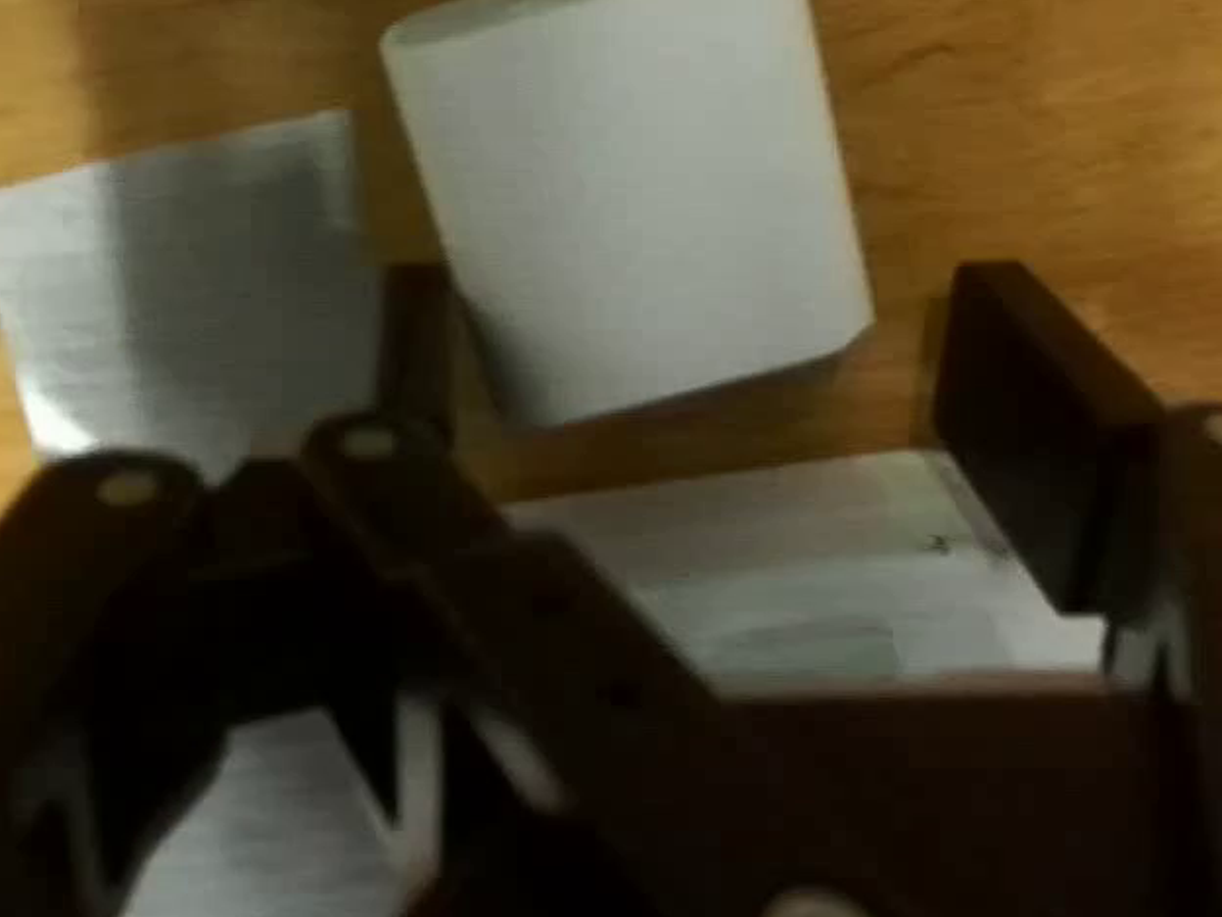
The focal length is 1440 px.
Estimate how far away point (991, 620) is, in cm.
16.2
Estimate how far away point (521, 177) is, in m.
0.143
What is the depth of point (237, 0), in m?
0.165
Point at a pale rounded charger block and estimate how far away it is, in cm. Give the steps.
Location: (613, 89)
Edges: (438, 230), (832, 125)
Size in pixels = √((832 - 438)² + (230 - 125)²) = 408 px
Actual size ≈ 4.1 cm
Distance from the camera = focal length × actual size / size in pixels = 1440 × 4.1 / 408 = 14.5 cm
